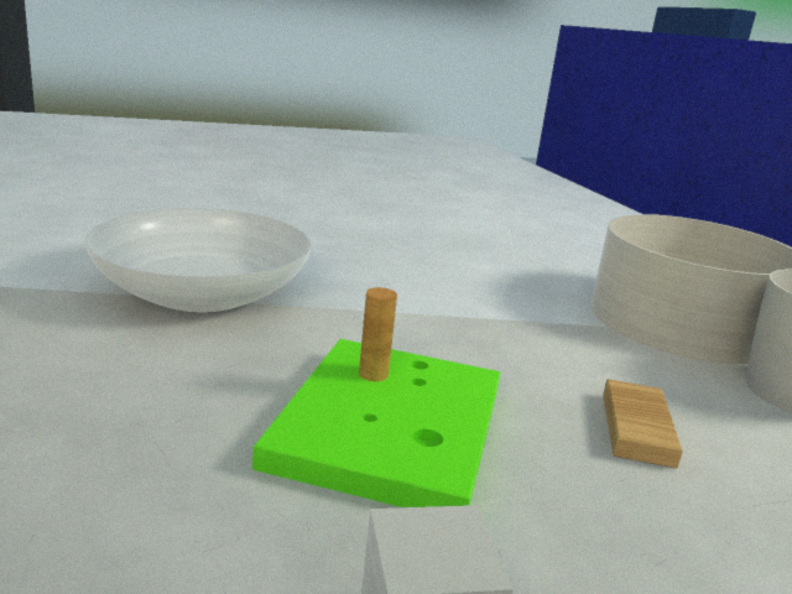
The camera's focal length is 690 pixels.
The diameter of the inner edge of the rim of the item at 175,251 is 12.2 centimetres.
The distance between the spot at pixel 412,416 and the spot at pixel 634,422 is 9.8 centimetres.
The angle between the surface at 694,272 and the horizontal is 89 degrees.
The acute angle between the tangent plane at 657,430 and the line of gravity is 90 degrees.
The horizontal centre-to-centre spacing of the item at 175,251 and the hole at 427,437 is 19.6 centimetres.
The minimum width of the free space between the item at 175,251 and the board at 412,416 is 5.1 centimetres.
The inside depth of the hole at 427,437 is 0.5 centimetres.
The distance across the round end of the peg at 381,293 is 1.4 centimetres.
